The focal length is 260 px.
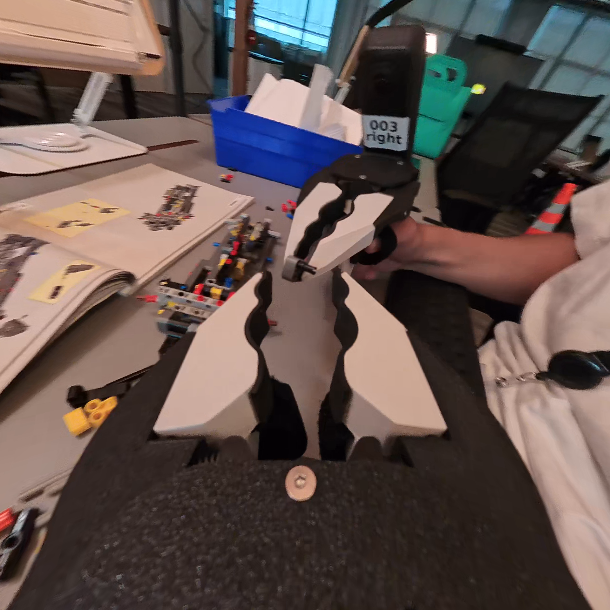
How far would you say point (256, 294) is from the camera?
0.114 metres

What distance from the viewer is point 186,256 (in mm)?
292

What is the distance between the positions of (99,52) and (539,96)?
1.382 m

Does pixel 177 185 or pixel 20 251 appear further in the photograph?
pixel 177 185

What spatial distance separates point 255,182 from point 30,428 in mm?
468

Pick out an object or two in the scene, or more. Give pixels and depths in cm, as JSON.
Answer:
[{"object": "counter", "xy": [109, 333], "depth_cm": 20.2}, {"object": "half-built chassis", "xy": [227, 270], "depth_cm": 23.8}, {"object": "open instruction booklet", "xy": [109, 227], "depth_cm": 28.9}]

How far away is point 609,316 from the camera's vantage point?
21.1 cm

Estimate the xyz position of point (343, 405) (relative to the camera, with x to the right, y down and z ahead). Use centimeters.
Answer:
(1.1, 2.8, 7.3)

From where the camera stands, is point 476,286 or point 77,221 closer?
point 77,221

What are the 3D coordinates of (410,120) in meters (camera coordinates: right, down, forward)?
(0.083, -0.146, 0.202)

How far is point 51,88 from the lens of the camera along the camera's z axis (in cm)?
260.4

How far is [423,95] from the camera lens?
1.046 m

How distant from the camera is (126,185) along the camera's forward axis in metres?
0.372

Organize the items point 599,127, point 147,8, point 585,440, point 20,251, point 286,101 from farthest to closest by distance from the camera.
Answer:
point 599,127, point 286,101, point 147,8, point 20,251, point 585,440

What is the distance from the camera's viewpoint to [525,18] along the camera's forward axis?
4.406 meters

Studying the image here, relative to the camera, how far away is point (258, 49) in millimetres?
4602

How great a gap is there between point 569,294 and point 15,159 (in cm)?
68.8

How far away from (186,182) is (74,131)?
0.250 m
